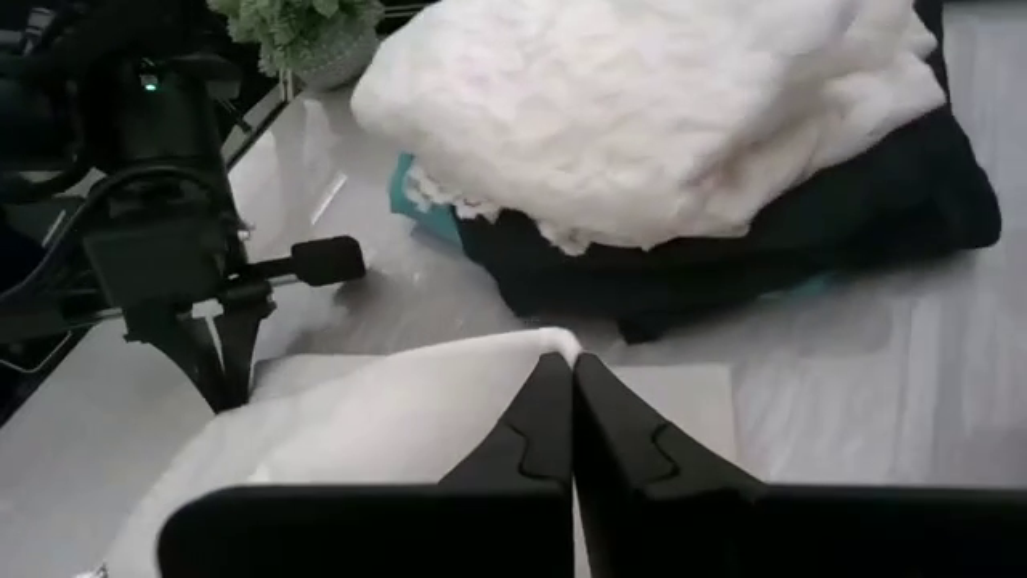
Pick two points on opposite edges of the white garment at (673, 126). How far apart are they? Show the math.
Real span ≈ 21.5 cm
Edge pixels: (363, 126), (899, 126)
Span in the image = 899 − 363 = 536 px
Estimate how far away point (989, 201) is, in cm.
19.2
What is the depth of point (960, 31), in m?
0.311
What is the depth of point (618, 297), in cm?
24.5
